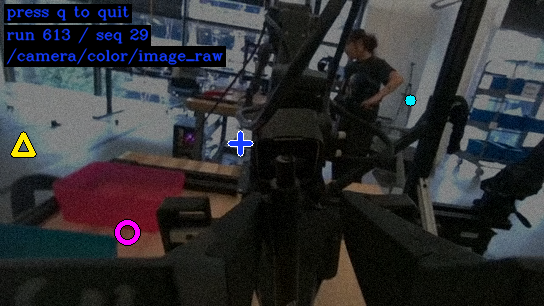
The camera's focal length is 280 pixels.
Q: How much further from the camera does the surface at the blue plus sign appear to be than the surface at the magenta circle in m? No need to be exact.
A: 2.6 metres
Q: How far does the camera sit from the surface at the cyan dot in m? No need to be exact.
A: 4.0 metres
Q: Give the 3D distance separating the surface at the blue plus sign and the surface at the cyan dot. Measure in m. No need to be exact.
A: 2.6 metres
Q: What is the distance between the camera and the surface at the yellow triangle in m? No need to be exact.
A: 2.5 metres
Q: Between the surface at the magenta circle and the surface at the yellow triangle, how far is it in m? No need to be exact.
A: 2.9 metres
